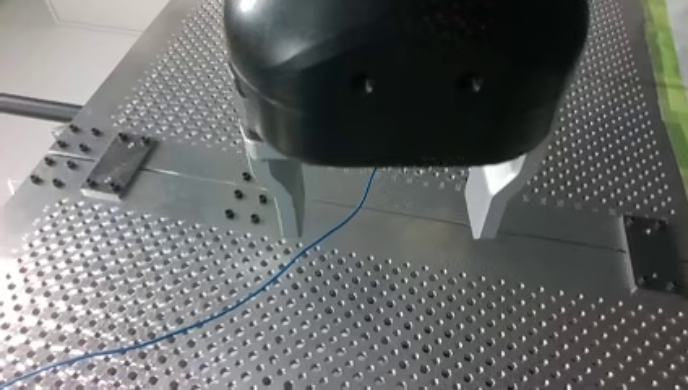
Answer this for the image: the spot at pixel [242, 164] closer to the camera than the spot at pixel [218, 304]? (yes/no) no
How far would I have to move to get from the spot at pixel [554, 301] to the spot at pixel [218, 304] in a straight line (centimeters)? 34.3 cm
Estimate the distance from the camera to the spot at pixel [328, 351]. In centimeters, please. 46.8 cm
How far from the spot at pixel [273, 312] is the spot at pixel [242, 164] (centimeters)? 20.9 cm
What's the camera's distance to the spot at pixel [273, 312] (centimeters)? 49.1 cm
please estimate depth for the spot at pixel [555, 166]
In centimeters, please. 62.9 cm
